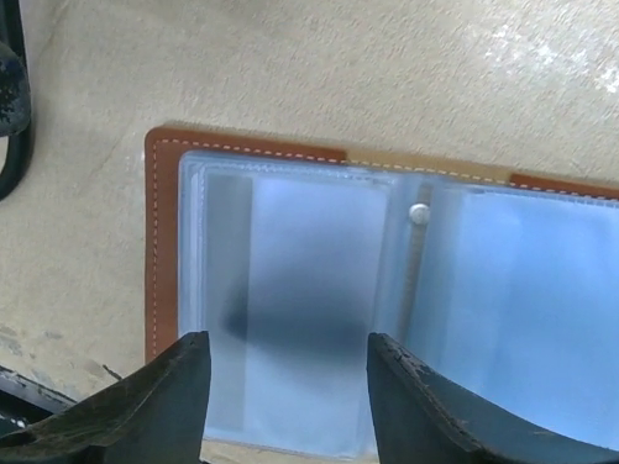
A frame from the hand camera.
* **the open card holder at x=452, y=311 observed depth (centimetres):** 15.1
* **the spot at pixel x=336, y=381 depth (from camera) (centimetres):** 16.7
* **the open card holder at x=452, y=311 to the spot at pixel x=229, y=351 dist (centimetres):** 7.0
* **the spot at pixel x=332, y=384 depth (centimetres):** 16.7
